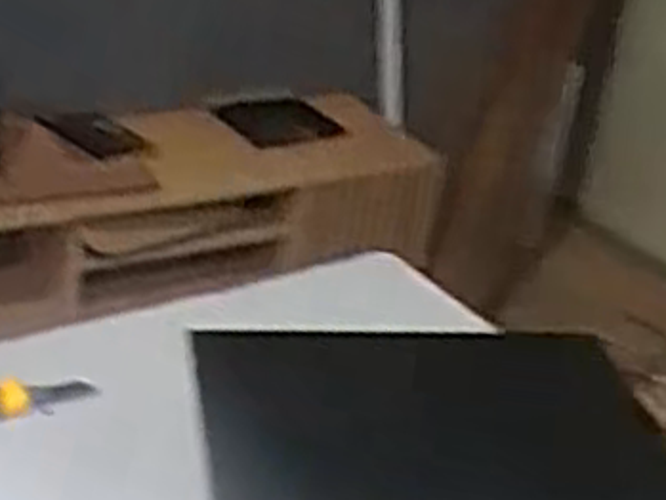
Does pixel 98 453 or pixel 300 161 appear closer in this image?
pixel 98 453

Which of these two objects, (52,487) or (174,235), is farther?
(174,235)

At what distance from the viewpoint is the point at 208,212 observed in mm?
2466

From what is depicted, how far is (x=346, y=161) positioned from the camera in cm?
244.9

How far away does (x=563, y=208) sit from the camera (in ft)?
9.062

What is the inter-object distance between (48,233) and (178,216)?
0.870 feet

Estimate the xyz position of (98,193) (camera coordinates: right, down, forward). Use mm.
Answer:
(-458, -110, 2413)

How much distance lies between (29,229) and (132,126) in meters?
0.282

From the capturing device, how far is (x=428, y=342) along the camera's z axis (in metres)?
1.105

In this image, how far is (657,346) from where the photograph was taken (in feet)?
8.931

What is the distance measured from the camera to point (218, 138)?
244.9cm

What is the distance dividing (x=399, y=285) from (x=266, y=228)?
1.300 metres

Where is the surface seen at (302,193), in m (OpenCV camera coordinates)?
(-0.062, -0.113, 2.497)

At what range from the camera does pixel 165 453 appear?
0.958 meters

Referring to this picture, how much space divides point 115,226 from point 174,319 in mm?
1348

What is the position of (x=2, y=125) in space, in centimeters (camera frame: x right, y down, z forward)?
(-69.8, -26.4, 260.4)

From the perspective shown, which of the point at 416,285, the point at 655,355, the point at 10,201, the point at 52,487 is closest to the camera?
the point at 52,487

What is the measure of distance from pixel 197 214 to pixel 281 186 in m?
0.177

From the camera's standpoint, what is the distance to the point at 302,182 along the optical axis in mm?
2454

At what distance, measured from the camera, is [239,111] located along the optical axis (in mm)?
2524

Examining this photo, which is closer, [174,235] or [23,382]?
[23,382]

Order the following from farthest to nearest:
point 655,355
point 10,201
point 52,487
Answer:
point 655,355 → point 10,201 → point 52,487

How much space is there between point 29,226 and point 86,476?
1509mm
